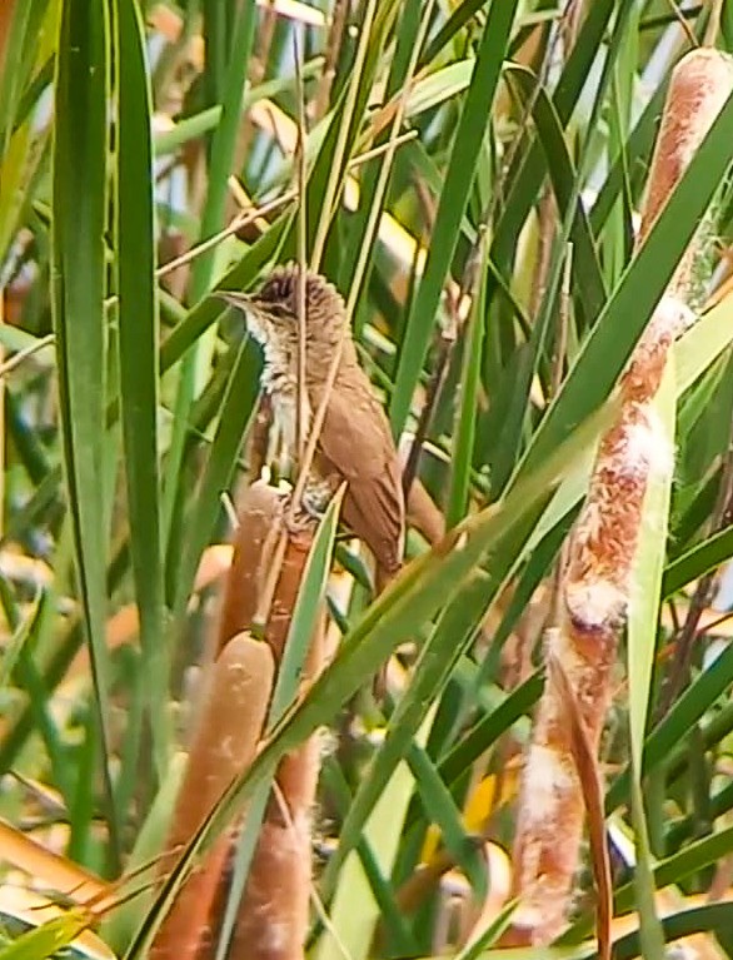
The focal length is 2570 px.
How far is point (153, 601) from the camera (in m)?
0.812
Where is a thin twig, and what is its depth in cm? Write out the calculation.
Location: (300, 258)
Edges: (293, 33), (297, 468)
Size in the image = sqrt((297 - 293)^2 + (468 - 33)^2) = 435 px
True size ≈ 13.2 cm
Depth = focal length * true size / size in the image = 2570 * 13.2 / 435 = 78.0 cm
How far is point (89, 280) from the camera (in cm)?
77.2
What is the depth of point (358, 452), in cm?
105.5
